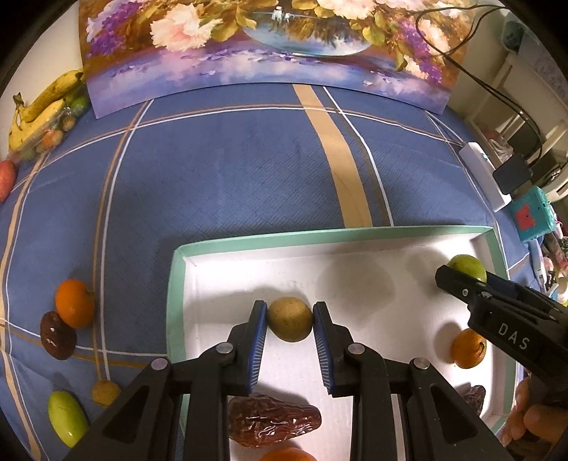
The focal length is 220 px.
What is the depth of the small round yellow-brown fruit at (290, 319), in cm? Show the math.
Actual span ≈ 2.5 cm
Endpoints: (290, 296), (290, 342)
Span in pixels = 342 - 296 = 46 px
Distance = focal length * actual span / span in pixels = 220 * 2.5 / 46 = 12.0 cm
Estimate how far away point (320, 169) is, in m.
0.169
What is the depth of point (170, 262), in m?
0.132
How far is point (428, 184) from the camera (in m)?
0.190
